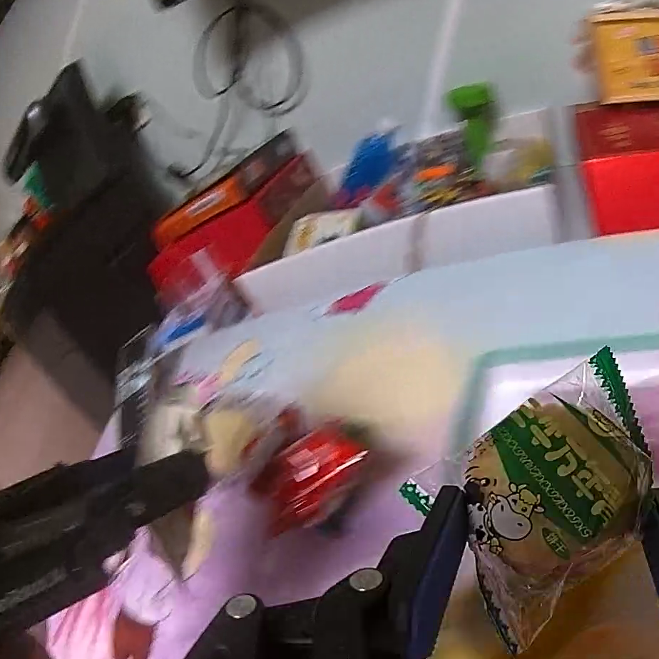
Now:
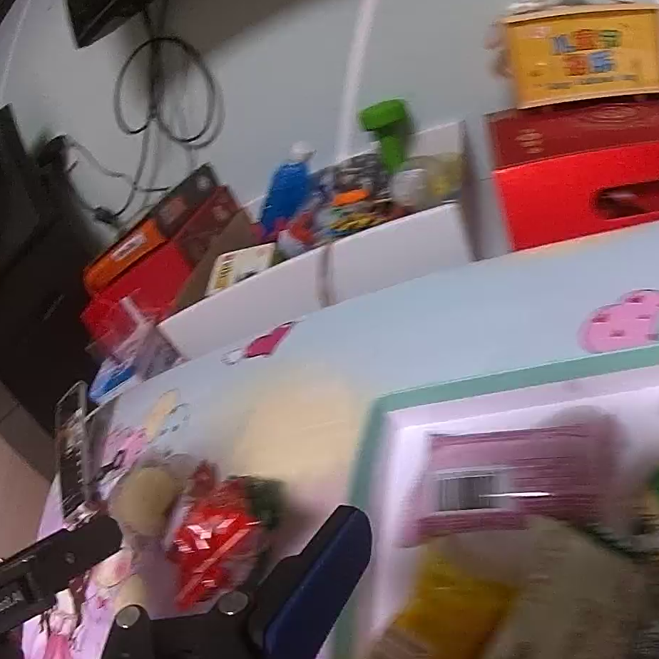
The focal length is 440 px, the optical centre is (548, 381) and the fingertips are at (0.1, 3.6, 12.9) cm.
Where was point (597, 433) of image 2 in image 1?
out of view
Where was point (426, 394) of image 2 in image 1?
[528, 353]
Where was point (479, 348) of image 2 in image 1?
[572, 319]
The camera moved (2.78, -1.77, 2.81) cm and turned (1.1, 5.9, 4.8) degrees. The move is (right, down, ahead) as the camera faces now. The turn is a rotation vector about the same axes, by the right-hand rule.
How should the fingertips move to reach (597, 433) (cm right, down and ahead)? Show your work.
Match in image 1: out of view, so can't triangulate
Depth ≈ 20.4 cm
Right of the camera = (x − centre x) × depth ÷ focal length = (597 − 548) × 20.4 ÷ 440 = 2.3 cm
Down from the camera = (y − centre y) × depth ÷ focal length = (433 − 381) × 20.4 ÷ 440 = 2.4 cm
From the fingertips = (right, down, depth) − fingertips = (2.3, 2.4, 20.4) − (0.1, 3.6, 12.9) = (2.2, -1.2, 7.5) cm
Would the fingertips close on that exact spot? no
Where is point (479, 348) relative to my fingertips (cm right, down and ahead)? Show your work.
Match in image 1: (572, 319)
Lens distortion: small
Without the rotation = (572, 319) rotated by (-1.1, -5.9, -4.8) degrees = (522, 328)
Shift in x = 522 − 479 = 43 px
Pixels from centre = 522 − 548 = -26 px
Depth = (focal length × move right − pixels from centre × move ahead) ÷ shift = (440 × 2.78 − (-26) × 2.81) ÷ 43 = (1223.2 − (-73.06)) ÷ 43 = 1296.26 ÷ 43 = 30.1 cm
Right of the camera = (x − centre x) × depth ÷ focal length = (479 − 548) × 30.1 ÷ 440 = -4.7 cm
Down from the camera = (y − centre y) × depth ÷ focal length = (348 − 381) × 30.1 ÷ 440 = -2.3 cm
From the fingertips = (right, down, depth) − fingertips = (-4.7, -2.3, 30.1) − (0.1, 3.6, 12.9) = (-4.8, -5.9, 17.2) cm
Would the fingertips close on that exact spot? no
